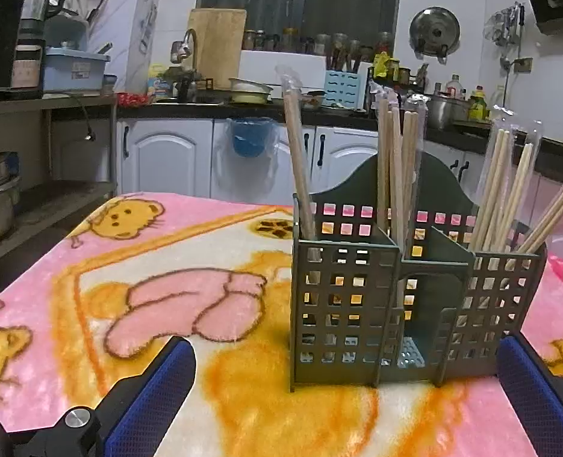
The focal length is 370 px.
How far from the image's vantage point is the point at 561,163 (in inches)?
22.29

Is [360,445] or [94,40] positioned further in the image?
[94,40]

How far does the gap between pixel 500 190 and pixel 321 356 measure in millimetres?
194

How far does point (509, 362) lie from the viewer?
88 mm

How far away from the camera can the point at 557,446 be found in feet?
0.184

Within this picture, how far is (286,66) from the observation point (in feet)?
6.142

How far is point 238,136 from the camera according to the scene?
135.0 centimetres

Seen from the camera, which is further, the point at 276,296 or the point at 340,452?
the point at 276,296

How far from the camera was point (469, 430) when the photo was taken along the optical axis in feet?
0.635

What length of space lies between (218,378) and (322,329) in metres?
0.085

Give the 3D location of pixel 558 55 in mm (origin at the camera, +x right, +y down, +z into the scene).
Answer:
(1154, -782, 1142)

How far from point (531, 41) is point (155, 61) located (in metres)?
1.969

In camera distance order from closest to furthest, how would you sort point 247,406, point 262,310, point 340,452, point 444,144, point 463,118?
point 340,452 → point 247,406 → point 262,310 → point 444,144 → point 463,118

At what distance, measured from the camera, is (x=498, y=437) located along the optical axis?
0.184 metres

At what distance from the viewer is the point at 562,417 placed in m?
0.058

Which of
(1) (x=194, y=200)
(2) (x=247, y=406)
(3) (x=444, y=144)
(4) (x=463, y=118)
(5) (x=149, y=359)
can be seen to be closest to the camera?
(2) (x=247, y=406)

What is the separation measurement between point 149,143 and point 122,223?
101.4 centimetres

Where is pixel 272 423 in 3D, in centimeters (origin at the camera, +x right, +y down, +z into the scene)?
(-0.9, 12.0, 20.9)

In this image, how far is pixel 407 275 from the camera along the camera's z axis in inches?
8.53

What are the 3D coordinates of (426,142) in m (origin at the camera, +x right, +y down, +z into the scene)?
(0.543, -0.334, 1.318)

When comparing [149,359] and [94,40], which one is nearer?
[149,359]

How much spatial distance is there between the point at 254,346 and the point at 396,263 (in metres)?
0.138

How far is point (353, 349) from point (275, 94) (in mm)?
1810
